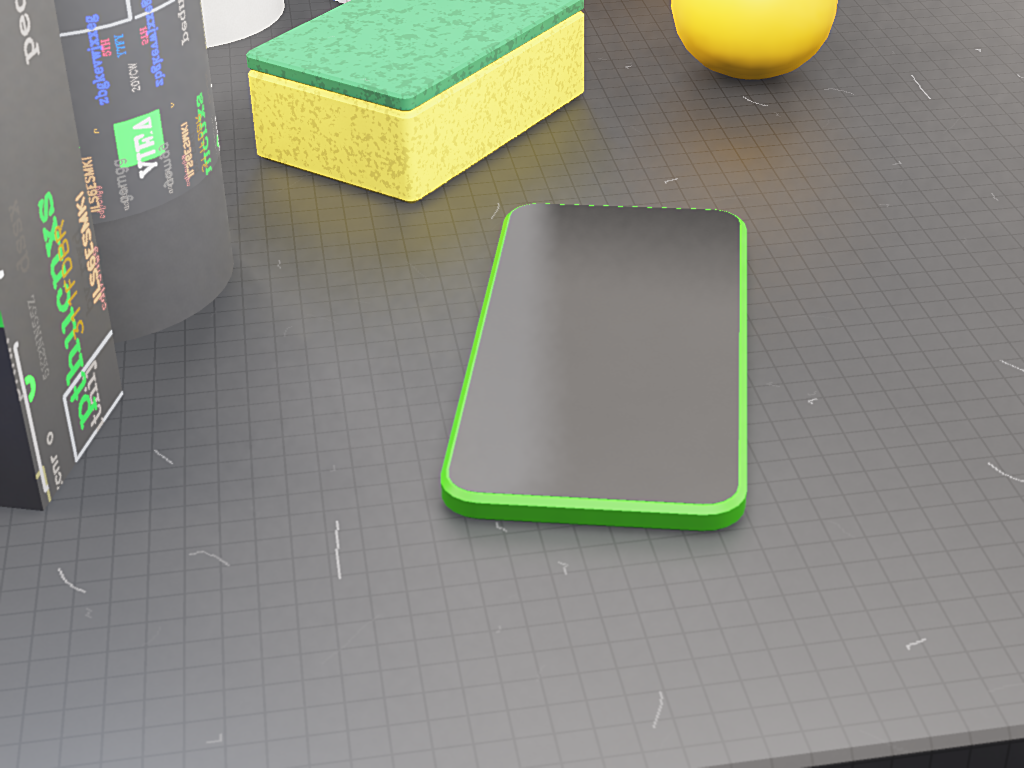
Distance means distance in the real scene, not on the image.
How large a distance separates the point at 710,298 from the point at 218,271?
0.151 meters

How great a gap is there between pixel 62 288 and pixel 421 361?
0.108 m

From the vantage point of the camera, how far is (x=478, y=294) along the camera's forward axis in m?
0.527

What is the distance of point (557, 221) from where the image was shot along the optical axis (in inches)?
21.60

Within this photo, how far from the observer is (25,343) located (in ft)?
1.378

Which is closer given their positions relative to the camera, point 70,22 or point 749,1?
point 70,22

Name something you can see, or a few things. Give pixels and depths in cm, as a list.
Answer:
- phone (607,372): 47.4 cm

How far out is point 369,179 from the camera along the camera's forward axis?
0.582 meters

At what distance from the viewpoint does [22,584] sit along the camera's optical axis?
41.5 cm

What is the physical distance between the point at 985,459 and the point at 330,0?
1.313 ft

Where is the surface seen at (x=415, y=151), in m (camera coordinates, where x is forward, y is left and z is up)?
(0.567, 0.032, 0.077)

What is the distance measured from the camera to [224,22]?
2.285 feet

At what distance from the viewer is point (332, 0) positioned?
2.428 ft

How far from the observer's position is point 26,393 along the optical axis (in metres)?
0.423

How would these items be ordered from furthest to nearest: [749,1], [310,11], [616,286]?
[310,11] > [749,1] > [616,286]

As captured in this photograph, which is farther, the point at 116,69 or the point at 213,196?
the point at 213,196

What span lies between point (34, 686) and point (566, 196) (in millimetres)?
268

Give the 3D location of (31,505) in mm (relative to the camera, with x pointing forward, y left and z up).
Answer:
(438, 123, -31)
